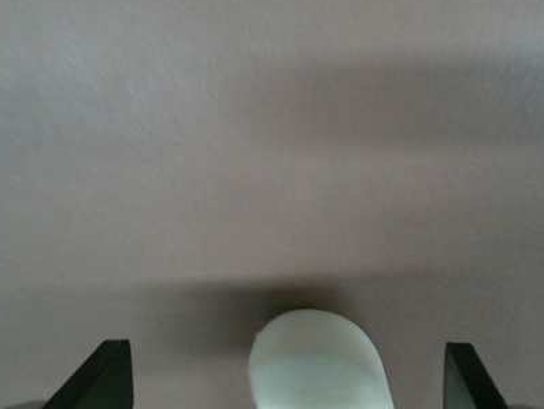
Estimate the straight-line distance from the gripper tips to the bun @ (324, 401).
My estimate: 1.6 centimeters.
